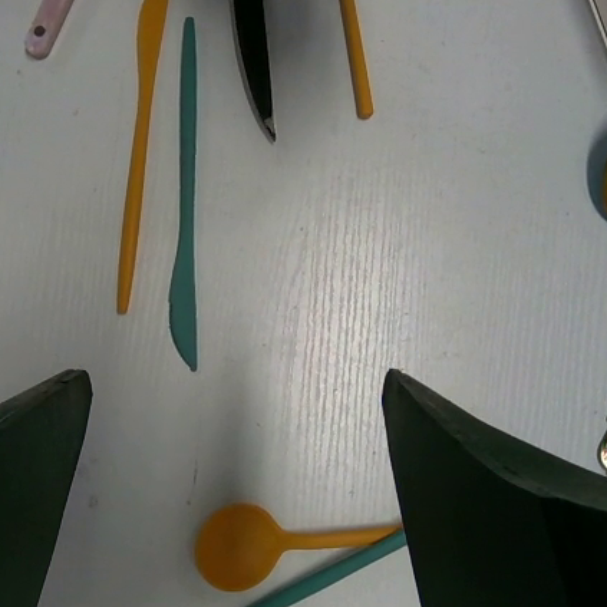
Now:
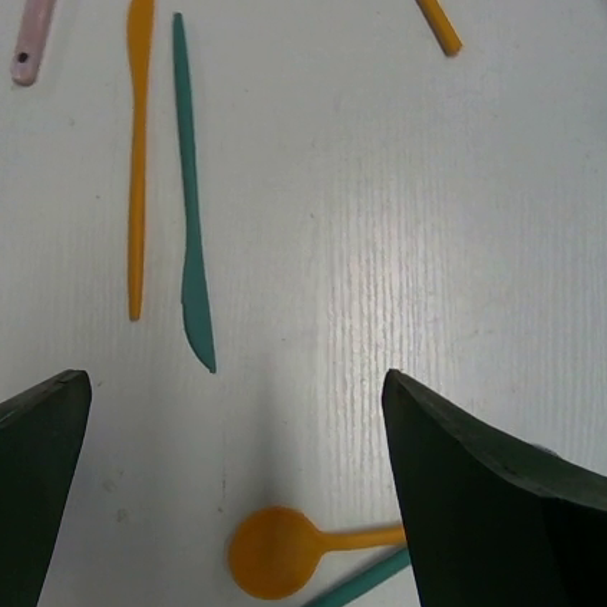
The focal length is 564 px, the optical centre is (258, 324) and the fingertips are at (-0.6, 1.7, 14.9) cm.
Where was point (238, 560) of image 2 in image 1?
[203, 552]
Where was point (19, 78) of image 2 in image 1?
[32, 50]
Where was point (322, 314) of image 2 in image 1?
[302, 325]
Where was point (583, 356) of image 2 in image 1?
[539, 385]
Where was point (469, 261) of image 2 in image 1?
[444, 287]
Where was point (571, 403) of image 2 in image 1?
[524, 428]
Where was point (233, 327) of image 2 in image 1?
[216, 329]
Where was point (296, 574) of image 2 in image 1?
[257, 569]
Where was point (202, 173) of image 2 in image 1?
[200, 177]
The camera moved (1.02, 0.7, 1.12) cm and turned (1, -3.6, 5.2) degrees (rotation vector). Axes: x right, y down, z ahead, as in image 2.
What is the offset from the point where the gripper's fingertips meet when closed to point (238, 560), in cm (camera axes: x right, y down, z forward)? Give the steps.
Same point in image 1: (203, 552)
Lens distortion: small
Corrected for the turn = (203, 552) rotated by (-1, 3.6, -5.2) degrees = (260, 565)
Shift in x = 260 − 238 = 22 px
Pixels from centre = 260 − 258 = 2 px
Depth = (focal length × move right − pixels from centre × move ahead) / shift = (564 × 1.02 − 2 × 1.12) / 22 = (575.28 − 2.24) / 22 = 573.04 / 22 = 26.0 cm
Right of the camera = (x − centre x) × depth / focal length = (238 − 258) × 26.0 / 564 = -0.9 cm
Down from the camera = (y − centre y) × depth / focal length = (560 − 324) × 26.0 / 564 = 10.9 cm
From the fingertips = (right, down, depth) − fingertips = (-0.9, 10.9, 26.0) − (-0.6, 1.7, 14.9) = (-0.3, 9.2, 11.1) cm
If I closed now, would that point be between the fingertips? no
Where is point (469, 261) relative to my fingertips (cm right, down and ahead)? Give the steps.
Same point in image 1: (444, 287)
Lens distortion: small
Corrected for the turn = (444, 287) rotated by (-1, 3.6, -5.2) degrees = (480, 277)
Shift in y = 277 − 261 = 16 px
Pixels from centre = 277 − 324 = -47 px
Depth = (focal length × move down − pixels from centre × move ahead) / shift = (564 × 0.7 − (-47) × 1.12) / 16 = (394.8 − (-52.64)) / 16 = 447.44 / 16 = 28.0 cm
Right of the camera = (x − centre x) × depth / focal length = (469 − 258) × 28.0 / 564 = 10.5 cm
Down from the camera = (y − centre y) × depth / focal length = (261 − 324) × 28.0 / 564 = -3.1 cm
From the fingertips = (right, down, depth) − fingertips = (10.5, -3.1, 28.0) − (-0.6, 1.7, 14.9) = (11.1, -4.8, 13.1) cm
If I closed now, would that point be between the fingertips? no
